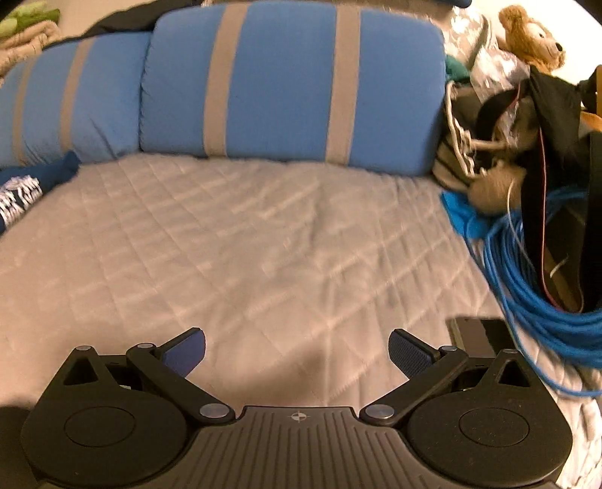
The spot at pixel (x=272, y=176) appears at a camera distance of 40 centimetres.
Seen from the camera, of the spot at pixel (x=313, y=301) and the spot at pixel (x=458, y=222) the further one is the spot at pixel (x=458, y=222).
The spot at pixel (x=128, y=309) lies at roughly 21 centimetres from the camera.
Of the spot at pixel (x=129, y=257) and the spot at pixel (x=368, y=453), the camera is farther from the spot at pixel (x=129, y=257).
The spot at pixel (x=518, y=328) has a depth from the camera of 22 centimetres.
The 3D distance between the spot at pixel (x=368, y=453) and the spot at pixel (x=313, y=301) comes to 19 centimetres.
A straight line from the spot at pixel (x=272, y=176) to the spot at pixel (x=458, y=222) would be 28 centimetres long.
